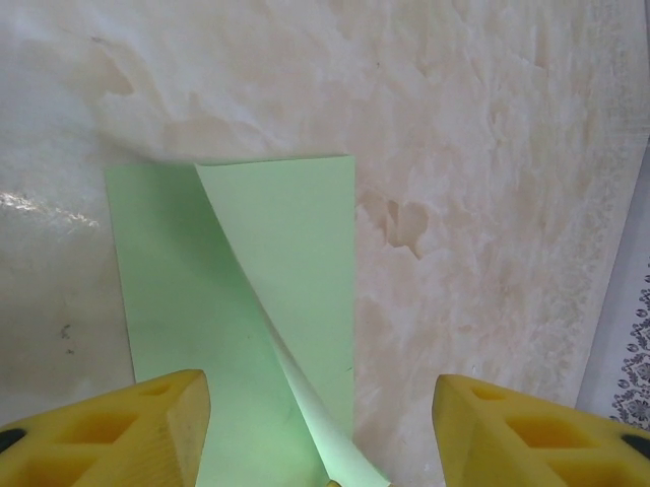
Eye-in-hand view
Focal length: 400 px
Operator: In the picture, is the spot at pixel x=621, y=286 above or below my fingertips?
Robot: above
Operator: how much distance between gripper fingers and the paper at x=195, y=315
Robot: approx 5.7 centimeters
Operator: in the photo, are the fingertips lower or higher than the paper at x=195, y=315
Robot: lower
